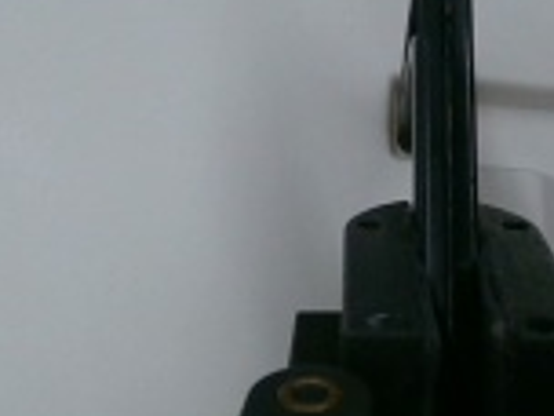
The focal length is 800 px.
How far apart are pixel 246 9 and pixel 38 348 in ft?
0.203

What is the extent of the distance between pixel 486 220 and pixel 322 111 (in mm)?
34

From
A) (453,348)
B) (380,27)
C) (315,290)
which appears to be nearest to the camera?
(453,348)

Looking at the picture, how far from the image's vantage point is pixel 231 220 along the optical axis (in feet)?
0.370

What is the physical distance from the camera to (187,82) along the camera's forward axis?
12.2 centimetres

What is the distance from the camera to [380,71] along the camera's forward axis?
12.7cm

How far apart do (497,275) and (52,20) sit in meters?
0.079

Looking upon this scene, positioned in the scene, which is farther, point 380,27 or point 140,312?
point 380,27

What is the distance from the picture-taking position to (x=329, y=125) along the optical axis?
0.398 ft

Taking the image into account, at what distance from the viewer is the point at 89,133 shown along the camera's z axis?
0.116 meters

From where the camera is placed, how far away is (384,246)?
9.1 cm

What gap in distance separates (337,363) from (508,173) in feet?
0.202

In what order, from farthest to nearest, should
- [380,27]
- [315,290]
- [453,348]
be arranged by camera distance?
[380,27]
[315,290]
[453,348]

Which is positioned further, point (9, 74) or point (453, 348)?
point (9, 74)

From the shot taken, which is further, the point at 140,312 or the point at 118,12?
the point at 118,12

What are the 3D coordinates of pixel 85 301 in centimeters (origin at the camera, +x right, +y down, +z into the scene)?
(-2.4, 1.2, 10.5)

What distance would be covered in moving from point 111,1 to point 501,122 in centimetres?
6.7

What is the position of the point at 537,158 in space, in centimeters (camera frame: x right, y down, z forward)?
(4.4, -0.8, 13.1)

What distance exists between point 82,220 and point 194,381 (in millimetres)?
27

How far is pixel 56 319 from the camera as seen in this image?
0.339 feet

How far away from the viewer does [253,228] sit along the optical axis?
0.369ft

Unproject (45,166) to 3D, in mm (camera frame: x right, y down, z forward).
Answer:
(-31, -6, 113)

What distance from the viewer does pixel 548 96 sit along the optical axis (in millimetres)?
132
